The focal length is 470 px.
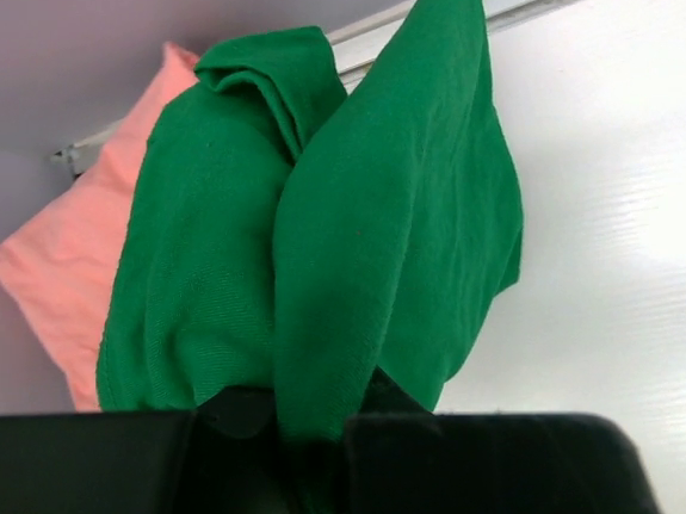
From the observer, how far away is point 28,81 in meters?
0.304

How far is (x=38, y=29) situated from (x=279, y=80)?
8.21 inches

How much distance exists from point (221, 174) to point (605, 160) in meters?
0.245

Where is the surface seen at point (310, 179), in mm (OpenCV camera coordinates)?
(-8, -19, 116)

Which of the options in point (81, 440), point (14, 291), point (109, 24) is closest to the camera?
point (81, 440)

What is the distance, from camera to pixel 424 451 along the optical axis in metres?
0.032

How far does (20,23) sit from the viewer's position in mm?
250

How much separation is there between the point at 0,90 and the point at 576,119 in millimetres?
364

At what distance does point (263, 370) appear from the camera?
0.097 metres

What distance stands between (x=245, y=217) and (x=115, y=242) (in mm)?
234

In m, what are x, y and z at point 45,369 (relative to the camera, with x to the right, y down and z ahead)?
(-0.244, 0.092, 0.378)

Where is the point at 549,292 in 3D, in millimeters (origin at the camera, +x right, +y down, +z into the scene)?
(128, 22, 288)

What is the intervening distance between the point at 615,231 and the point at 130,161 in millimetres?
307

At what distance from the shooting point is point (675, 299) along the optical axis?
0.876 ft

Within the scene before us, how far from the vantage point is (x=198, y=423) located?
0.039 m

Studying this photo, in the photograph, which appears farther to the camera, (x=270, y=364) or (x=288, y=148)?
(x=288, y=148)

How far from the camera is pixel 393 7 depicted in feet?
1.041

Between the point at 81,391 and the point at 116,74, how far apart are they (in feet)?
0.722

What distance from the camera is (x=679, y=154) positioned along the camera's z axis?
0.264 metres

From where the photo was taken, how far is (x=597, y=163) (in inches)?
10.93

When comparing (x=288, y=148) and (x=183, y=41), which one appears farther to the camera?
(x=183, y=41)

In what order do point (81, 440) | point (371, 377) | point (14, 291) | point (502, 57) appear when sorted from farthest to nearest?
point (14, 291) → point (502, 57) → point (371, 377) → point (81, 440)

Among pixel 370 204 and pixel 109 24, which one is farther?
pixel 109 24
